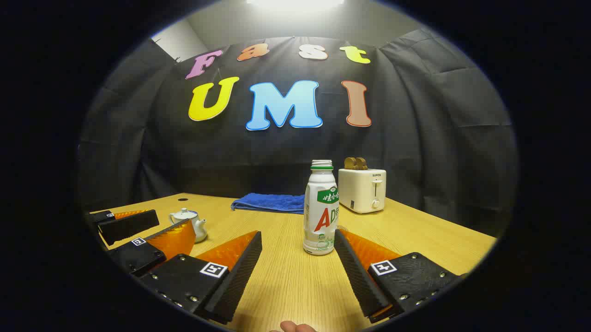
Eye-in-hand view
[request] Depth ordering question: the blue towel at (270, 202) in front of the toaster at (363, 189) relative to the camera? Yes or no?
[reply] No
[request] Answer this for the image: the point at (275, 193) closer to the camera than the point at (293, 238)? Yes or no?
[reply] No
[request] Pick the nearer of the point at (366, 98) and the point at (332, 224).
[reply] point at (332, 224)
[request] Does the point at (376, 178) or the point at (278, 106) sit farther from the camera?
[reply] point at (278, 106)
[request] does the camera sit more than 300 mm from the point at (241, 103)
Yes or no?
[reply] Yes
